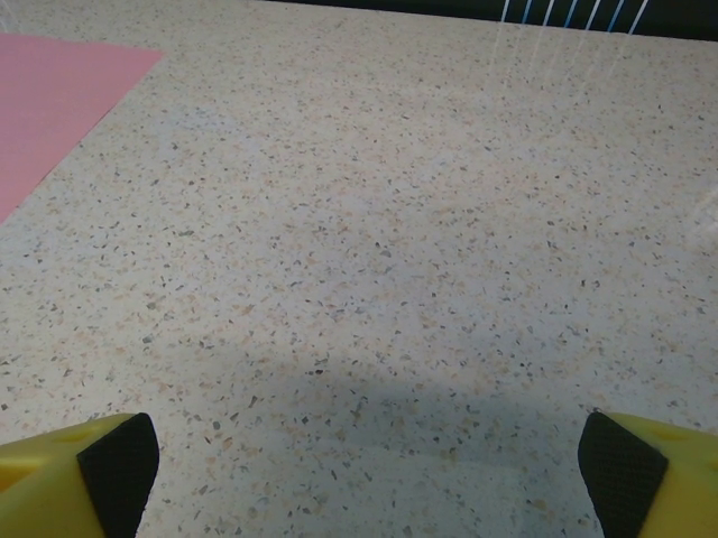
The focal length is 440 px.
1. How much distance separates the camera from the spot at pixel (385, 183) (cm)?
24.8 cm
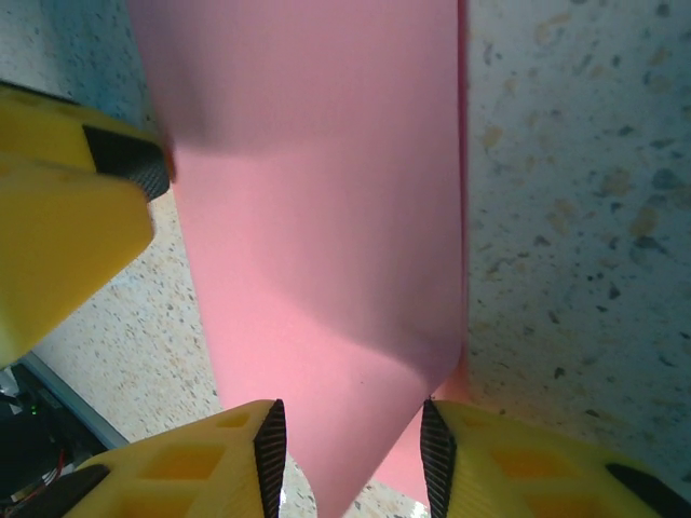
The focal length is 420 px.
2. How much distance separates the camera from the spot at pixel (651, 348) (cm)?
6.7 cm
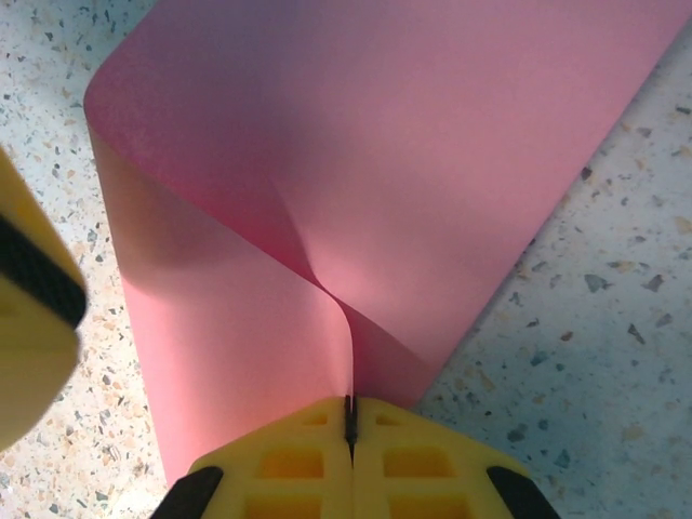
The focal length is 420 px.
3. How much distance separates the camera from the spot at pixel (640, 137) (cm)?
7.8 cm
